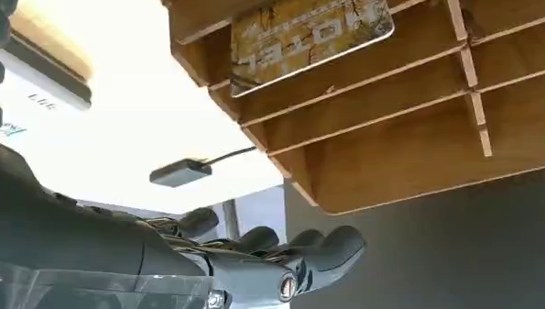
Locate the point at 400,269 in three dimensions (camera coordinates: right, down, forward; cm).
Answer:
(9.4, 8.4, 29.7)

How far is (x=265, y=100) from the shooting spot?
0.19 m

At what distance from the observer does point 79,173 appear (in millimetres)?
502

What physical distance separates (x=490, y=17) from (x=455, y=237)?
0.602ft

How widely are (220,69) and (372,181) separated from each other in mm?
113

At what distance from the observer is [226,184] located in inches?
25.36

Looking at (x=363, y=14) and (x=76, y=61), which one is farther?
(x=76, y=61)

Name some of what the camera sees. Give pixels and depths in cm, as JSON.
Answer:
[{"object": "card", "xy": [308, 28], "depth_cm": 12.6}]

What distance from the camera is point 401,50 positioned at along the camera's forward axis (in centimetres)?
16.5

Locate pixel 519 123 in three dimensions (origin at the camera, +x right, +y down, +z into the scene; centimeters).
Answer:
(12.9, -1.6, 20.6)

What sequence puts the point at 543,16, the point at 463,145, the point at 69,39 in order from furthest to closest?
the point at 69,39, the point at 463,145, the point at 543,16

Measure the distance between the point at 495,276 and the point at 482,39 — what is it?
18.5 cm

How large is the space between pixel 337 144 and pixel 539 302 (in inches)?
6.33

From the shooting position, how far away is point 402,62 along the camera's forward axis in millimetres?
163

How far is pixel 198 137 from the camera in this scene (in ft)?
1.49

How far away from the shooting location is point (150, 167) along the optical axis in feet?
1.71

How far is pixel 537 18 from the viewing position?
14.4cm

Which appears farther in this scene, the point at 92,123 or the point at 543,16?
the point at 92,123
